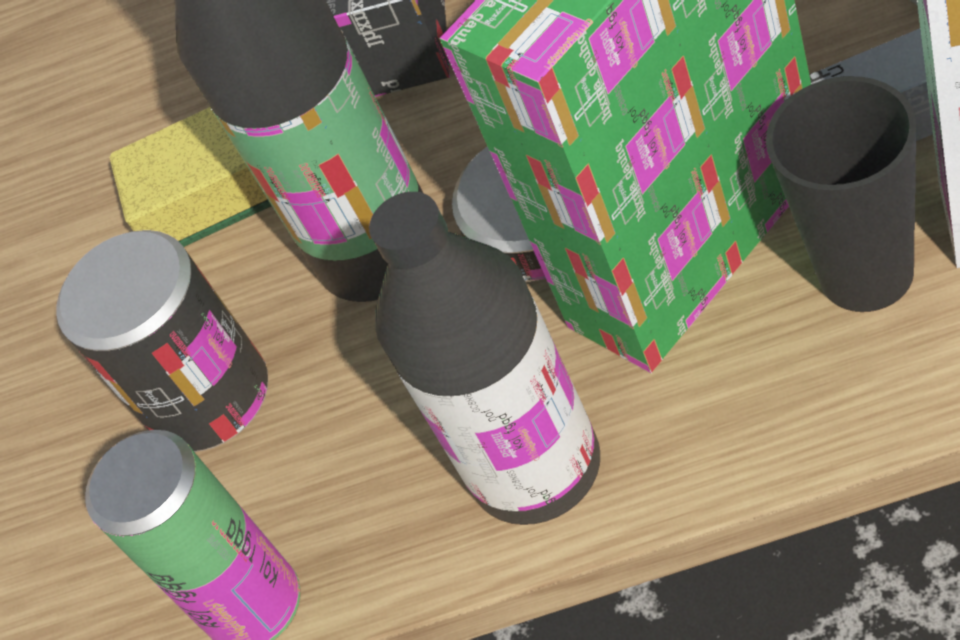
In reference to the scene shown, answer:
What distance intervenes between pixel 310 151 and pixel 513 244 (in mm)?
122

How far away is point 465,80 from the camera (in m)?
0.725

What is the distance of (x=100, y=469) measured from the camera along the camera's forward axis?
2.448ft

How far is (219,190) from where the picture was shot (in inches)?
38.36

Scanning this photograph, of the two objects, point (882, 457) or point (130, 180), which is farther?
point (130, 180)

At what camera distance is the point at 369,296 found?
930 mm

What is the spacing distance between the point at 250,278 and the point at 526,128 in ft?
0.979

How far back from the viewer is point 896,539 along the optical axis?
4.891 ft

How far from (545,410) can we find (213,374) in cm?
19.9

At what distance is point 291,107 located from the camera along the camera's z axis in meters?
0.809

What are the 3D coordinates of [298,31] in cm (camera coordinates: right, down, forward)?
(-8.6, -13.6, 78.8)

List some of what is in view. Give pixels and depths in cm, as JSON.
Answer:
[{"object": "box", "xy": [633, 147], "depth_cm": 75.1}, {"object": "bottle", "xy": [481, 365], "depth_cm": 71.3}]

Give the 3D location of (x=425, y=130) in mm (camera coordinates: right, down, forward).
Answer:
(-33, -113, 997)

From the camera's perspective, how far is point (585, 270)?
2.632ft

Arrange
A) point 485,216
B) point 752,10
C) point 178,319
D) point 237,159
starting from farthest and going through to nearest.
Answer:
1. point 237,159
2. point 485,216
3. point 178,319
4. point 752,10

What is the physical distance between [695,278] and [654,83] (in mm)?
136

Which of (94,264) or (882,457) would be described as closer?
(882,457)

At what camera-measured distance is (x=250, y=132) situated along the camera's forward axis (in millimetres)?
823
